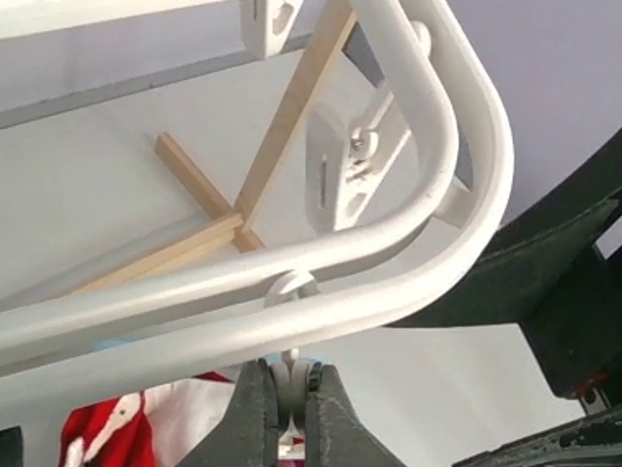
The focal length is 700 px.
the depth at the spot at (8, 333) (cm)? 12.3 centimetres
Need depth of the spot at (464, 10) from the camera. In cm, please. 92.9 centimetres
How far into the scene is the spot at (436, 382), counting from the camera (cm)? 74.1 centimetres
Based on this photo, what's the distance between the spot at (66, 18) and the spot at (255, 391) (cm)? 9.6 centimetres
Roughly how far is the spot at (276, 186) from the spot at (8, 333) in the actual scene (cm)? 70.7 centimetres
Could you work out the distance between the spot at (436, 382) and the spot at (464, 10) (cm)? 48.7 centimetres
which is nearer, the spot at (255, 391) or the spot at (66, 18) the spot at (255, 391)
